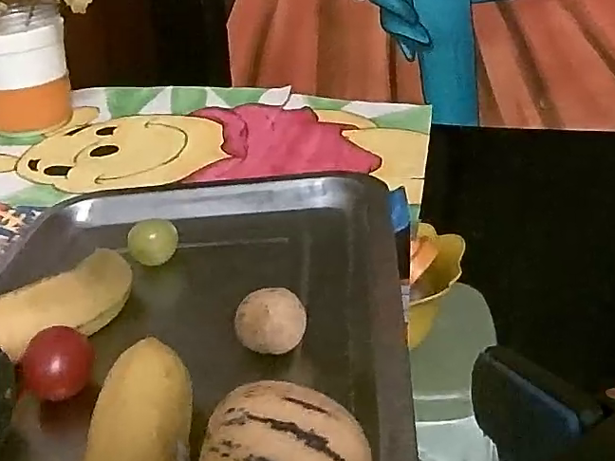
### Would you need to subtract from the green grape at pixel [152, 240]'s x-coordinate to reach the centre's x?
No

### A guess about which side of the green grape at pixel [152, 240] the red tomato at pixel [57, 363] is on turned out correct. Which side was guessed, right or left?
Left

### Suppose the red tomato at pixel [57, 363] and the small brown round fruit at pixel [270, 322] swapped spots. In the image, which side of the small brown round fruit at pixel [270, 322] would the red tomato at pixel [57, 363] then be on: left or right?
Right

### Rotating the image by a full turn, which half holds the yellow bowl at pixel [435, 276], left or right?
Right

